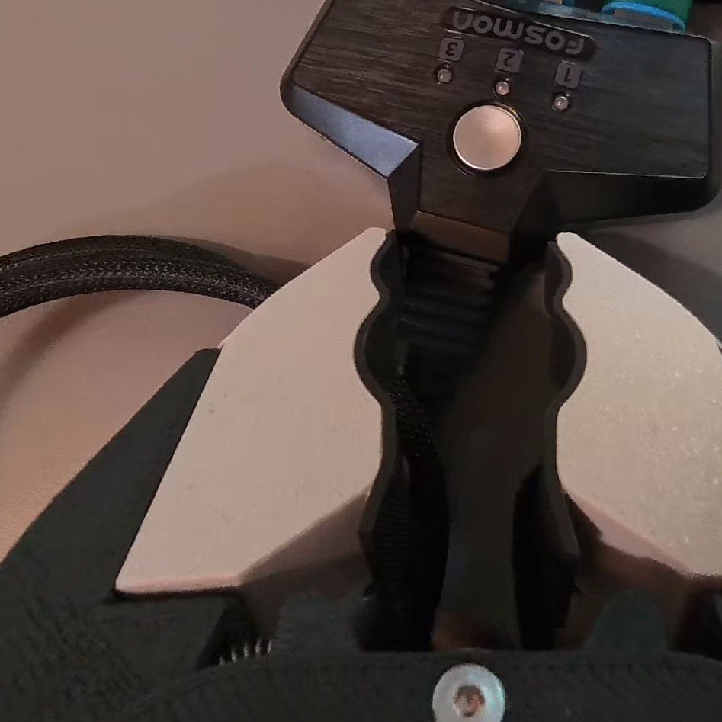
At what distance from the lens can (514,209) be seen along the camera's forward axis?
119 millimetres

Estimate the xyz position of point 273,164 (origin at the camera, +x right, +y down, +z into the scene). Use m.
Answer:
(-0.020, -0.051, 0.157)

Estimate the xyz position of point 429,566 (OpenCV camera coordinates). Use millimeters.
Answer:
(16, 41, 134)

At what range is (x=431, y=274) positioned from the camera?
130mm

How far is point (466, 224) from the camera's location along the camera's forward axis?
0.12 m

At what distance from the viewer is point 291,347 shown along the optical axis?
0.319 ft

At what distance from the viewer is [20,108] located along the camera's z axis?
0.17 metres

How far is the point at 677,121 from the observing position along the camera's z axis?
115mm

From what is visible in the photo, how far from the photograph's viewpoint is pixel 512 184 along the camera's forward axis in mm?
119

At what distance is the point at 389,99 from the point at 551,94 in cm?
3.5

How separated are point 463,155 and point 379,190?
0.111 ft

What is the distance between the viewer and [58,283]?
15.3cm

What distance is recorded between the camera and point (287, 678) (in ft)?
0.19

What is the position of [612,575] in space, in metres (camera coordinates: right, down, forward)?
(0.029, 0.024, 0.068)
